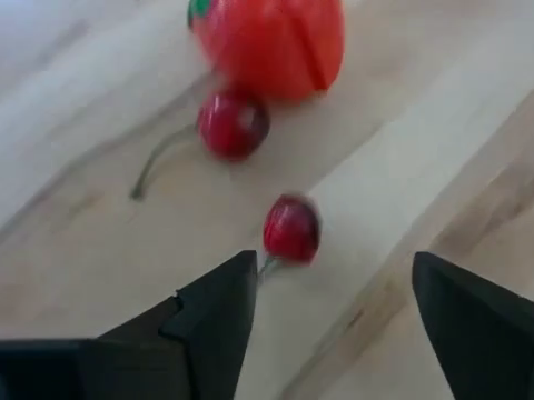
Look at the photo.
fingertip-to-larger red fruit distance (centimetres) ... 6.7
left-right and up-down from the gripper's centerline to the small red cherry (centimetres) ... left: 1.4 and up: 1.0
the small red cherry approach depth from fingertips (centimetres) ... 0.7
